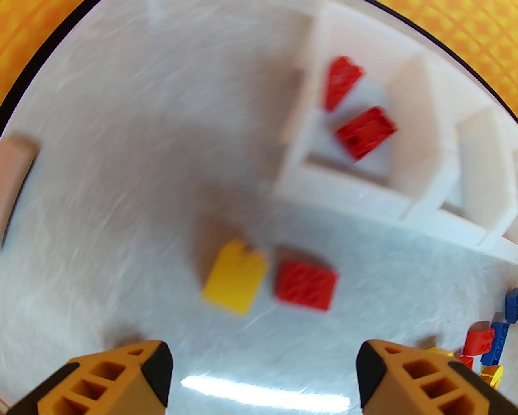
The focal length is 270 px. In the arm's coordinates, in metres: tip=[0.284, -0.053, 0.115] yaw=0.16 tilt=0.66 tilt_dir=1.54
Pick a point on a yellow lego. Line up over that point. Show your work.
Yellow lego: at (234, 278)
Where the gripper would land: (226, 310)
Error right in the image ≈ 0.005 m
Error up in the image ≈ 0.021 m
Image right, in the arm's axes = (cos(yaw), sin(yaw)) = (cos(0.16), sin(0.16)) = (0.987, 0.159)
Image up, in the arm's axes = (-sin(yaw), cos(yaw)) = (-0.159, 0.987)
Move = error right × image right + error up × image up = 0.005 × (0.987, 0.159) + 0.021 × (-0.159, 0.987) = (0.002, 0.022) m
New position = tip + move = (0.284, -0.053) + (0.002, 0.022) = (0.286, -0.031) m
Distance to move = √(0.002² + 0.022²) = 0.022 m
Lined up to begin with (within 0.02 m)? 0.022 ≥ 0.02, so no
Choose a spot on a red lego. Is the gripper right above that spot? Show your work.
Red lego: at (305, 283)
Where the gripper would land: (226, 310)
Error right in the image ≈ 0.057 m
Error up in the image ≈ 0.016 m
Image right, in the arm's axes = (cos(yaw), sin(yaw)) = (cos(0.16), sin(0.16)) = (0.987, 0.159)
Image up, in the arm's axes = (-sin(yaw), cos(yaw)) = (-0.159, 0.987)
Move = error right × image right + error up × image up = 0.057 × (0.987, 0.159) + 0.016 × (-0.159, 0.987) = (0.054, 0.025) m
New position = tip + move = (0.284, -0.053) + (0.054, 0.025) = (0.338, -0.028) m
Distance to move = √(0.054² + 0.025²) = 0.060 m
Lined up (within 0.02 m)? 0.060 ≥ 0.02, so no
